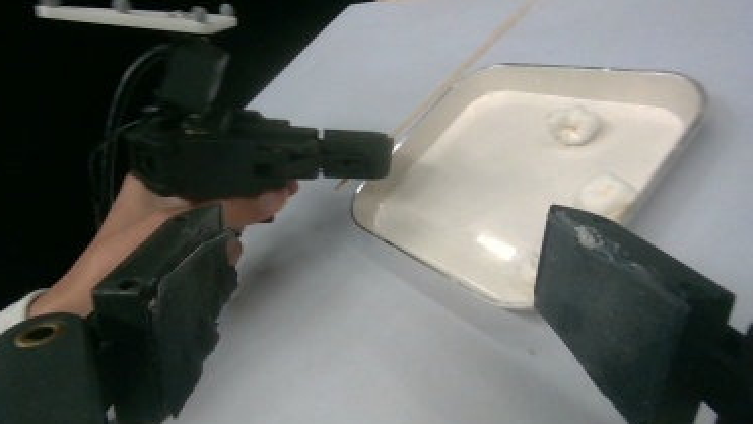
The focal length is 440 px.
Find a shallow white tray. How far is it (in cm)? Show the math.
Location: (484, 169)
Edges: (437, 268), (610, 69)
Apparent size = sqrt((610 - 437)^2 + (268 - 69)^2) = 264 px
Real size: about 14.5 cm
Depth = focal length * real size / apparent size = 440 * 14.5 / 264 = 24.2 cm
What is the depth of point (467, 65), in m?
0.35
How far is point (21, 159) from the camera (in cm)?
94.7
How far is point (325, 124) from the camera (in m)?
0.42
